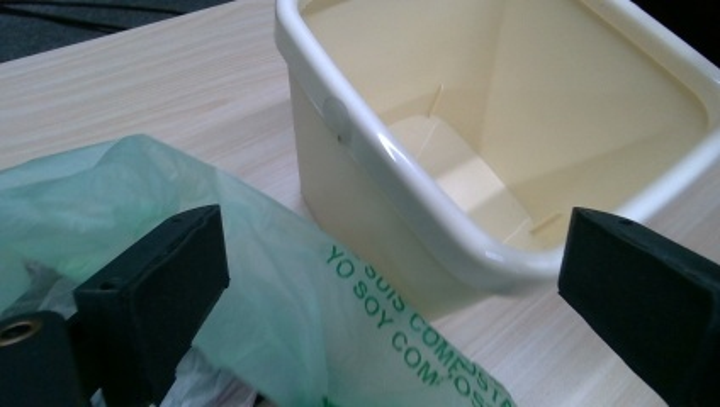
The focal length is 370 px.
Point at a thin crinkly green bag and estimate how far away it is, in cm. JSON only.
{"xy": [316, 333], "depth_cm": 13.7}
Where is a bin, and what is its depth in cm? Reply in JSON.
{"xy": [493, 112], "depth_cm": 27.1}
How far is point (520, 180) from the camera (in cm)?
27.6
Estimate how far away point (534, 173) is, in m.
0.263
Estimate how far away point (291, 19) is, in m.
0.146
